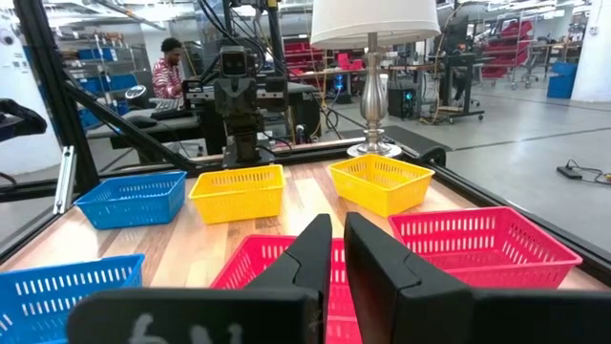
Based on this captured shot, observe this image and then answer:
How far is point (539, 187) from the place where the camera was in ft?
7.368

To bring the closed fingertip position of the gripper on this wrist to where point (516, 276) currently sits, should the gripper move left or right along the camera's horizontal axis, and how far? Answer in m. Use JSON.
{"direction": "right", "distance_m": 0.182}

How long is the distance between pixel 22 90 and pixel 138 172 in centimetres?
304.7

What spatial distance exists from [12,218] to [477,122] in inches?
164.97

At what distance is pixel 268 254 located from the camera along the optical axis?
1.119 feet

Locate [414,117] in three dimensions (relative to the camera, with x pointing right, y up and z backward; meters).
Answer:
(1.363, 0.731, -4.044)

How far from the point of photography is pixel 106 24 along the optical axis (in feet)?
10.728

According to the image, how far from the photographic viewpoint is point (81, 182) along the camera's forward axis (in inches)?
24.05

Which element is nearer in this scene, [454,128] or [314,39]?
[314,39]

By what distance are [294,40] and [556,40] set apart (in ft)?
11.068

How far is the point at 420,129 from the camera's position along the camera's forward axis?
12.214ft

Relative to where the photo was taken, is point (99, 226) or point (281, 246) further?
point (99, 226)

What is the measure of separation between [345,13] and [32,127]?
859mm

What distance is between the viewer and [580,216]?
1.866 m

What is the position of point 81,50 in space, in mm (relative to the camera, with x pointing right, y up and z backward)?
(-2347, 1264, -3159)

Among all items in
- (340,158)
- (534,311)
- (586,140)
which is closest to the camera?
(534,311)

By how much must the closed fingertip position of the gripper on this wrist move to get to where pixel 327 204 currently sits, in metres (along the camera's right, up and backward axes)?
(0.021, -0.036, -0.441)

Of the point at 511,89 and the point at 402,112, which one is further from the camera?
the point at 511,89

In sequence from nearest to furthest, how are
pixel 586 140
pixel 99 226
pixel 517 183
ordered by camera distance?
pixel 99 226 → pixel 517 183 → pixel 586 140

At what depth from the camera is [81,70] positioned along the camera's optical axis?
313.3 centimetres

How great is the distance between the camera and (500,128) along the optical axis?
11.484 feet

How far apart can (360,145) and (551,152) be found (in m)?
3.055

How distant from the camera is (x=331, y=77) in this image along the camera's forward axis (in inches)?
156.48

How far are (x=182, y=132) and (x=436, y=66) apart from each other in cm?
353.7

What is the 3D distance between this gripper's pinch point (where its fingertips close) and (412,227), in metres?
0.288

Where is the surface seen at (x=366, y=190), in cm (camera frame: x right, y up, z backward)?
(9.0, -2.8, -50.3)

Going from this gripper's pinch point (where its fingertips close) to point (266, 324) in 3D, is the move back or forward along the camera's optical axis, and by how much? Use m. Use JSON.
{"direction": "back", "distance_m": 0.073}
